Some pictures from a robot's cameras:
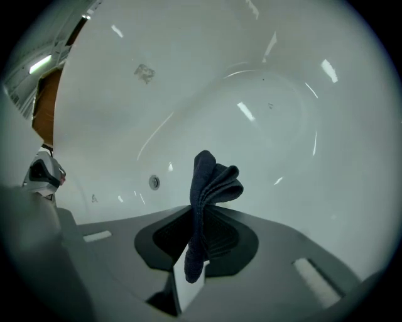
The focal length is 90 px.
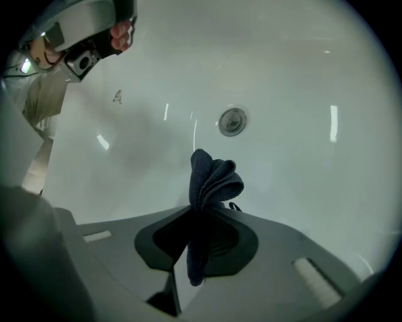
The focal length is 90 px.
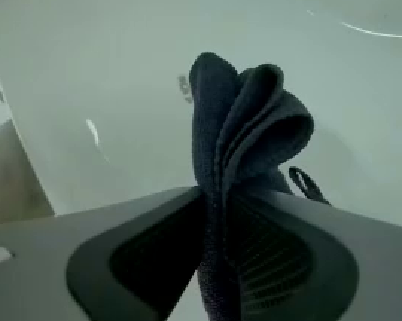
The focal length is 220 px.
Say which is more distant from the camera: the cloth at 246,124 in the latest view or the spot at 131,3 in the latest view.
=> The spot at 131,3 in the latest view is further.
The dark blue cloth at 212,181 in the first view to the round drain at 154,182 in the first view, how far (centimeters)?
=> I'd say 38.0 cm.
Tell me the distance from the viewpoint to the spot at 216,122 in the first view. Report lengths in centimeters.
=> Approximately 31.2 cm.
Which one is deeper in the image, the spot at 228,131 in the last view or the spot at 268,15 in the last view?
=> I think the spot at 268,15 in the last view.
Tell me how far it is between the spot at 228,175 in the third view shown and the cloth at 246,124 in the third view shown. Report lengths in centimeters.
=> They're about 2.6 cm apart.
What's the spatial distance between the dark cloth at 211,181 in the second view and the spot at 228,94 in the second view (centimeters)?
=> It comes to 20.7 cm.
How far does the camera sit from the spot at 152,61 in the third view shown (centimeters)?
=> Estimated at 27.3 cm.
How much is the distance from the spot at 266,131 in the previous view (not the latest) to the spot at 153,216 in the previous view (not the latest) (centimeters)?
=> ~21.2 cm
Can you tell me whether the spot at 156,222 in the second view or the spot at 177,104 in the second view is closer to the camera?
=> It's the spot at 156,222 in the second view.
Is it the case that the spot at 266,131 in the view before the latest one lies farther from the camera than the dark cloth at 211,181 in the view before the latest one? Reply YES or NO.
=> YES.
